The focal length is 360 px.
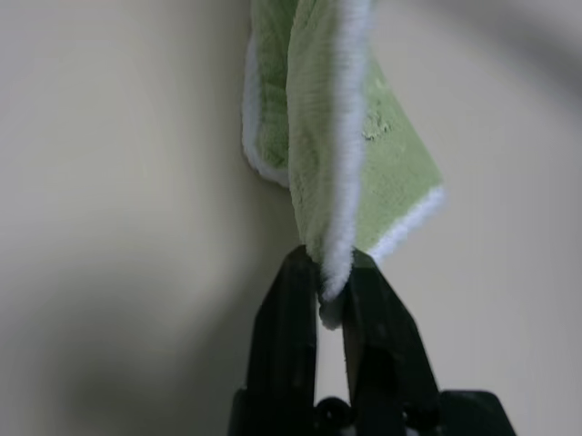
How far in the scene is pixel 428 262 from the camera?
199 millimetres

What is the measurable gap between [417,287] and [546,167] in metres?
0.163

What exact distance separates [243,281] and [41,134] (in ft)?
0.405

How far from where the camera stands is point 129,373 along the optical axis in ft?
0.452

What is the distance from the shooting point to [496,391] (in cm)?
17.3

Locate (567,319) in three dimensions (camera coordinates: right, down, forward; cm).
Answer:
(15.7, 5.5, 20.5)

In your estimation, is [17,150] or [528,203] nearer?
[17,150]

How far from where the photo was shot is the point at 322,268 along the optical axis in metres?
0.096

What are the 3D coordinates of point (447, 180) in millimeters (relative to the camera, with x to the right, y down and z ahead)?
(100, -28, 232)

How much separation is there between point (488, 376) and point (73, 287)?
0.639 ft

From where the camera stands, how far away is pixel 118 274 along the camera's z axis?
15.4cm

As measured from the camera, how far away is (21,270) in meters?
0.145

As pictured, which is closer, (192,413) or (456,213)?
(192,413)

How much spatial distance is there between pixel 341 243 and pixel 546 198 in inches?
8.96

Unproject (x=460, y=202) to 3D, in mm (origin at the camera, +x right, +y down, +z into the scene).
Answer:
(106, -13, 227)

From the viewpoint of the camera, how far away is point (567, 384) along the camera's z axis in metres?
0.185

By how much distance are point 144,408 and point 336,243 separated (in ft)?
0.331

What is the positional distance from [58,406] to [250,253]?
3.66 inches

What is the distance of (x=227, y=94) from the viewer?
200 mm

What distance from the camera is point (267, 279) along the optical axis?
0.562ft

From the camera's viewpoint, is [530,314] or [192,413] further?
[530,314]
